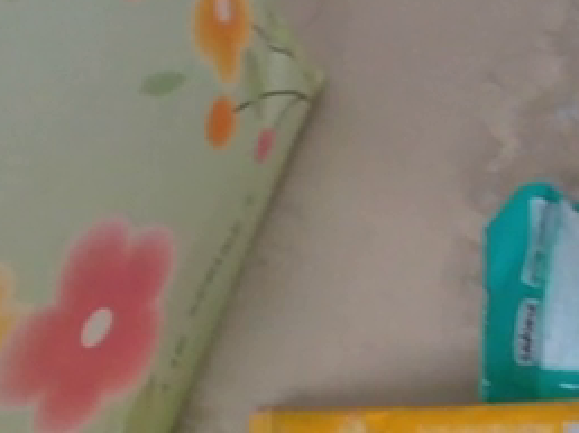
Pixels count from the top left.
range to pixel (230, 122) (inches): 11.9
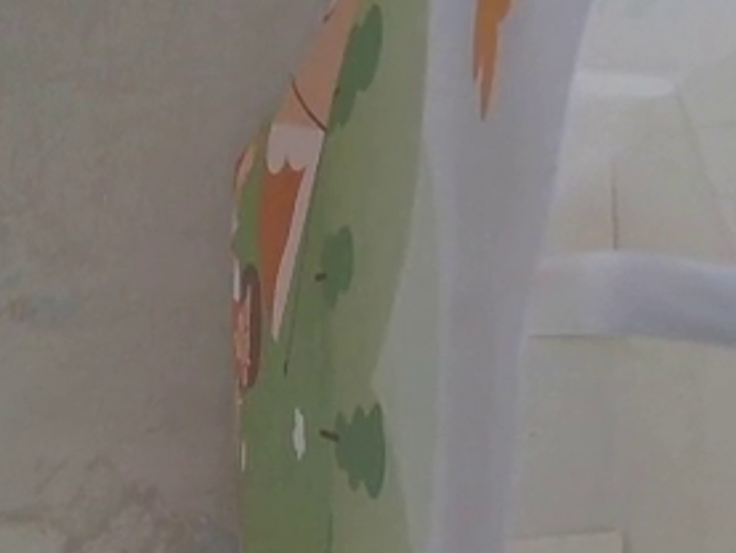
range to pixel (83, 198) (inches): 13.0
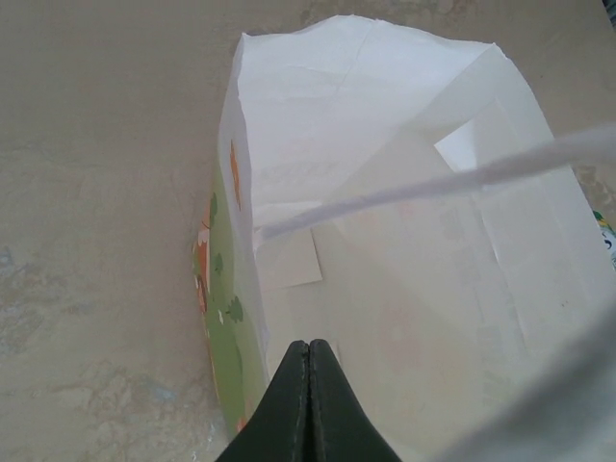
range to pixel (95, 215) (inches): 13.5
